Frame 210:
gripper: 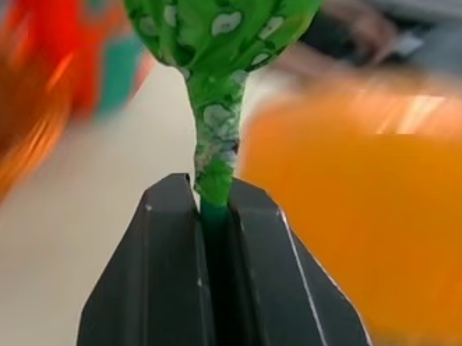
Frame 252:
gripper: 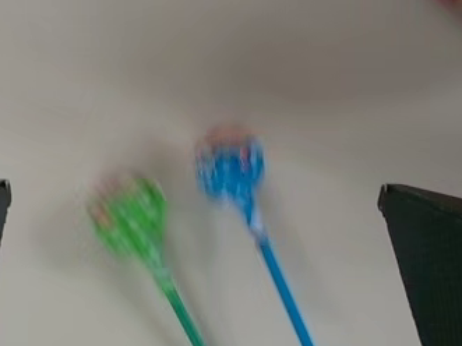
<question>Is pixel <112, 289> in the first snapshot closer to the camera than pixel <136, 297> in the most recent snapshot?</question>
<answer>Yep</answer>
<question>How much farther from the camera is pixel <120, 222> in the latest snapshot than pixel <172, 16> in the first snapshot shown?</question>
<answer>10.2 cm</answer>
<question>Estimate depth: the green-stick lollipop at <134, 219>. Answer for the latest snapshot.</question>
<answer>18.3 cm</answer>
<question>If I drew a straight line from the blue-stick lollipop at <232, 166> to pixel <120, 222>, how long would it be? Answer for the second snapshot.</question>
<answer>4.3 cm</answer>
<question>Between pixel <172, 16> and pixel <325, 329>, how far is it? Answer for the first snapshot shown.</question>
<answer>4.8 cm</answer>
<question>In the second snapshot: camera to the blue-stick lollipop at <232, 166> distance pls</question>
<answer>19.5 cm</answer>
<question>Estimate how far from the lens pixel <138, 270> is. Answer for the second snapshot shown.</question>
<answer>18.2 cm</answer>
